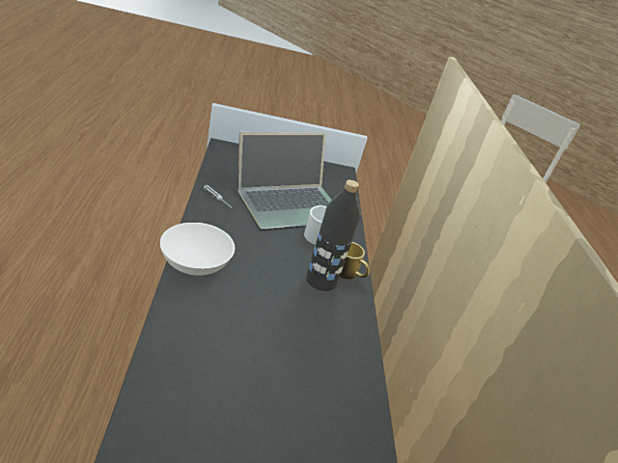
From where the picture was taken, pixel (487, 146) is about 136 centimetres away.
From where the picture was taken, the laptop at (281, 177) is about 174 centimetres away.
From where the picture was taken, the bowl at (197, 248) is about 141 centimetres away.
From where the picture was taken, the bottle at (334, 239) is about 130 centimetres away.
